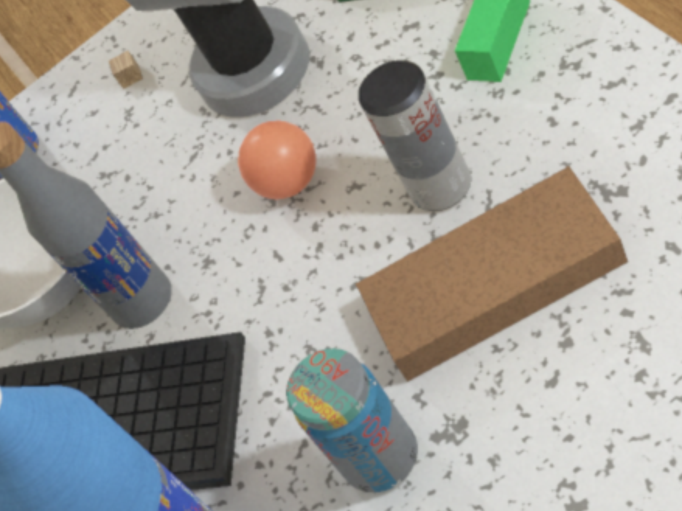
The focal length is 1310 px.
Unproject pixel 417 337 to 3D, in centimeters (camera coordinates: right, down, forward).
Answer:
(5.6, 6.1, 96.6)

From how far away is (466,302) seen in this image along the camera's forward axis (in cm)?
96.8

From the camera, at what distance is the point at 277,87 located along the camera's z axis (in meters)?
1.179

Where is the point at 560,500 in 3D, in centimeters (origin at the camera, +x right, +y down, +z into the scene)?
(14.9, 16.7, 89.5)

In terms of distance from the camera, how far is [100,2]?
2.647 metres

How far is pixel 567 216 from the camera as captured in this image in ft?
3.207

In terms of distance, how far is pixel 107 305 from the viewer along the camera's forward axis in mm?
1082

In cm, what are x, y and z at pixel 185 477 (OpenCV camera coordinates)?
(-11.8, 16.9, 99.5)

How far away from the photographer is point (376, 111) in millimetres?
967

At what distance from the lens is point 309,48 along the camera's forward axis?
1.222 metres

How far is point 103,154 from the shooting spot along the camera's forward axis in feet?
4.081

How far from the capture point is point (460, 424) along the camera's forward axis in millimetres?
953
